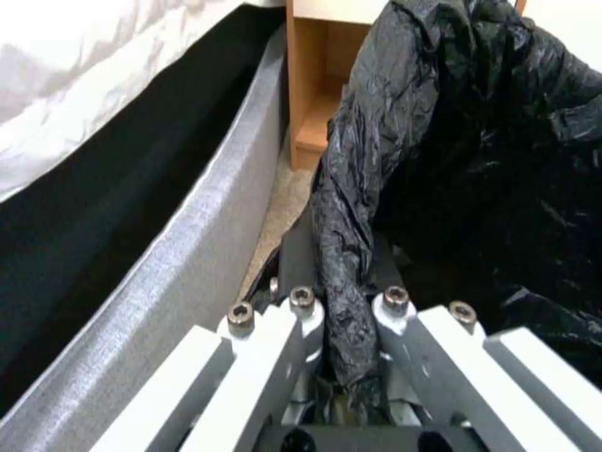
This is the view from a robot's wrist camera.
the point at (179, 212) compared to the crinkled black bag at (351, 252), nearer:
The crinkled black bag at (351, 252).
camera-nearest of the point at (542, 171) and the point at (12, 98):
The point at (542, 171).
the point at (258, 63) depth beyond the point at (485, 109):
48.4 centimeters.
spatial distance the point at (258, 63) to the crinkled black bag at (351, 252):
60.6 centimeters.
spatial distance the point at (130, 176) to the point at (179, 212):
7.5 centimeters.
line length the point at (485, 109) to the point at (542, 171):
4.4 centimeters.
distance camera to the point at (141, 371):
34.5 centimeters.
